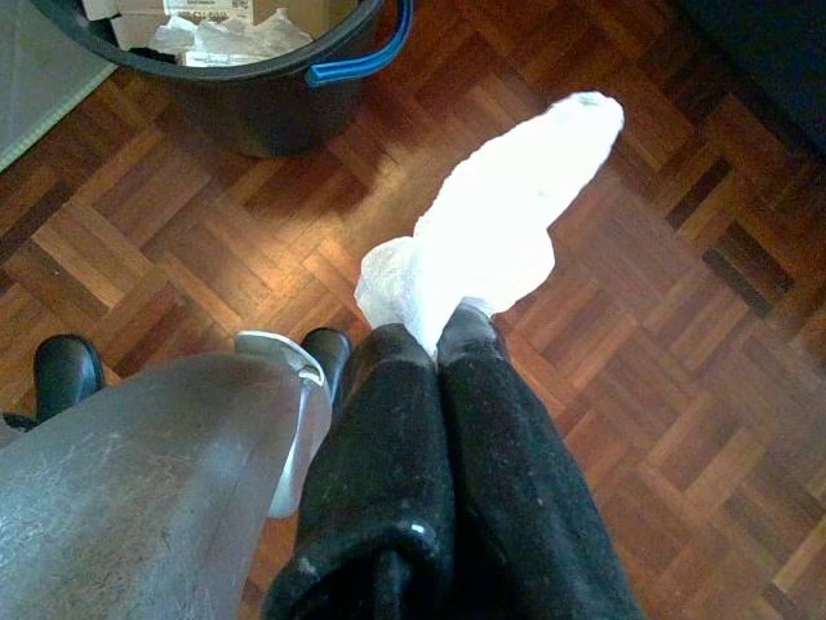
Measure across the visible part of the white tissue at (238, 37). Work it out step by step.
True size ≈ 13.7 cm
Endpoints: (150, 43), (306, 34)
Size in pixels = sqrt((306 - 150)^2 + (43 - 34)^2) = 156 px
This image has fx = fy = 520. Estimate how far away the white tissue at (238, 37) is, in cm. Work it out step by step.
Depth = focal length * true size / size in pixels = 520 * 13.7 / 156 = 45.7 cm
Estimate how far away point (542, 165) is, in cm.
10.3
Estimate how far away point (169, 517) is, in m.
0.116
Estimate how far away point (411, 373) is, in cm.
6.6
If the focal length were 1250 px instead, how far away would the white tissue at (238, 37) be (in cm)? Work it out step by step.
Depth = focal length * true size / size in pixels = 1250 * 13.7 / 156 = 109.8 cm
